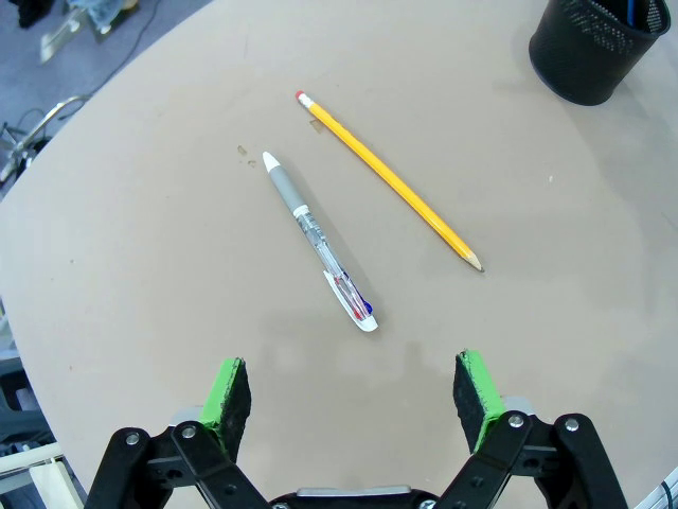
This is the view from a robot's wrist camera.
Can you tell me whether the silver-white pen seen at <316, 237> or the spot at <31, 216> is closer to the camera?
Looks like the silver-white pen seen at <316, 237>.
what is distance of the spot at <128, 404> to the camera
Estimated at 263mm.
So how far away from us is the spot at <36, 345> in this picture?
It's about 286mm away.
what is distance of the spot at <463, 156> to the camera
245mm from the camera.
